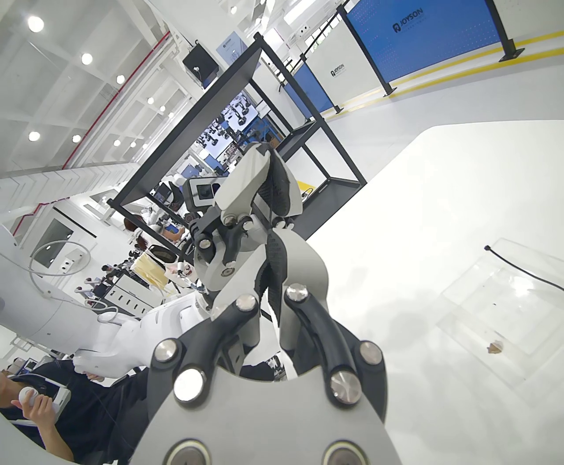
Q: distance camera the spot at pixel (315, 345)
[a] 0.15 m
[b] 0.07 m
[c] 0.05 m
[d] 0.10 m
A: b
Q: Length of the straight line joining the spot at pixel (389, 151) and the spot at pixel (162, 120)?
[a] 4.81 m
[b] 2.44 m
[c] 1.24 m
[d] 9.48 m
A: a
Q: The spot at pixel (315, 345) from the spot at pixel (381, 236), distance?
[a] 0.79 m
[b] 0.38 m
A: b
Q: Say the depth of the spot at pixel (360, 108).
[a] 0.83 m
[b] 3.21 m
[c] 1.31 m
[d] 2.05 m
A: b
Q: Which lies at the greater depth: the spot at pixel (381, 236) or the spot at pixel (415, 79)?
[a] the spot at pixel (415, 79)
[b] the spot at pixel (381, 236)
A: a
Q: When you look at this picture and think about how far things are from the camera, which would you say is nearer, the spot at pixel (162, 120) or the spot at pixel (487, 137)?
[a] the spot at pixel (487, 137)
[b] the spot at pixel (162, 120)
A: a
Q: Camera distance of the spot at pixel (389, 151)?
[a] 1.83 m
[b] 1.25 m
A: a
